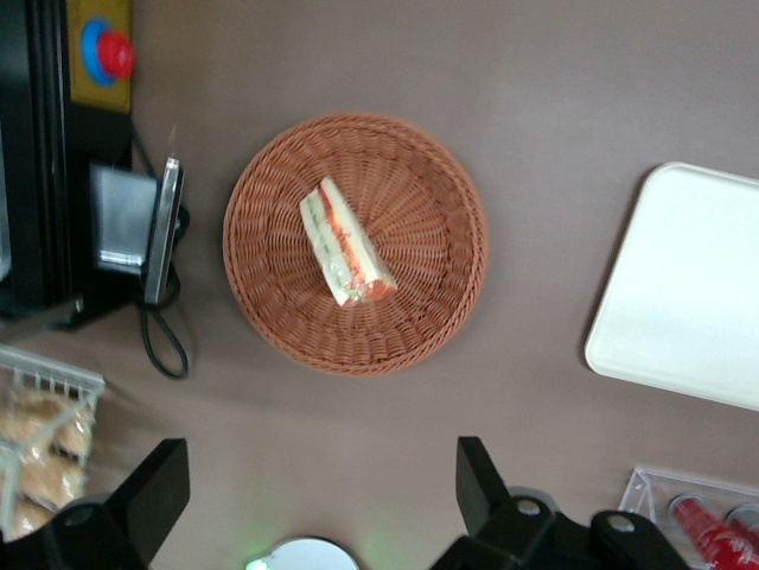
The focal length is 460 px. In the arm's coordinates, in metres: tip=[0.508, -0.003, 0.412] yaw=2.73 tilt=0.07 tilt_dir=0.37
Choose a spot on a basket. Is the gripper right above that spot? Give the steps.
Basket: at (356, 245)
Where the gripper would land: (384, 278)
Error right in the picture ~ -0.028 m
Error up in the picture ~ 0.032 m
Picture right, in the arm's axes = (cos(yaw), sin(yaw)) = (cos(2.73), sin(2.73)) = (-0.916, 0.400)
Picture up, in the arm's axes = (-sin(yaw), cos(yaw)) = (-0.400, -0.916)
Move = error right * picture right + error up * picture up = -0.028 * (-0.916, 0.400) + 0.032 * (-0.400, -0.916) = (0.013, -0.041) m
Target = tip + move = (0.508, -0.003) + (0.013, -0.041) = (0.521, -0.044) m
Distance to move = sqrt(0.013**2 + (-0.041)**2) = 0.043 m
Lined up (within 0.02 m)? 0.043 >= 0.02, so no
